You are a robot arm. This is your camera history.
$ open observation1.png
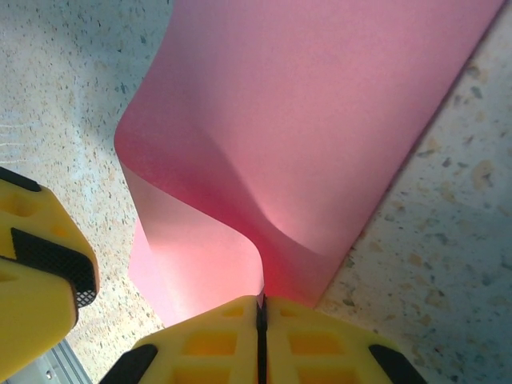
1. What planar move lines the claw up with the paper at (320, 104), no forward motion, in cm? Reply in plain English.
The gripper is lined up with the paper at (320, 104) once it moves 1.5 centimetres right and 5.8 centimetres up.
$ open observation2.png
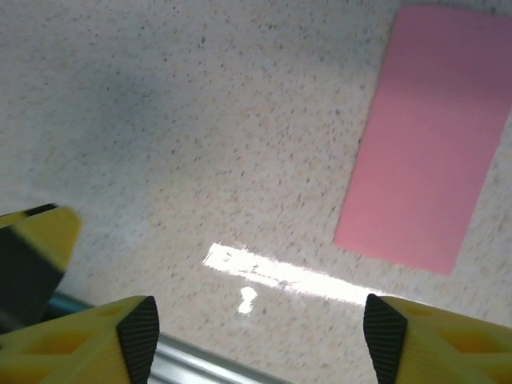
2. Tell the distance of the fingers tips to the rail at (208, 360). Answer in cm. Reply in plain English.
The distance separating the rail at (208, 360) from the fingertips is 27.0 centimetres.
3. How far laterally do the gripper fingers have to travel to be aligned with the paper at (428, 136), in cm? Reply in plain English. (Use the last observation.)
The left/right gap between the gripper fingers and the paper at (428, 136) measures 13.1 centimetres right.
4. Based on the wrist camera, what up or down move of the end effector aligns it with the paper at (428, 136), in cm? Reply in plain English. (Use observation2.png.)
The TCP, moving up or down in the tool frame to center on the paper at (428, 136), needs to go 0.7 centimetres up.
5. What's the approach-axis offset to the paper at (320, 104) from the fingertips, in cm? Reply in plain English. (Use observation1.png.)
Projected onto the approach axis, the distance from the fingertips to the paper at (320, 104) comes to 1.4 centimetres.
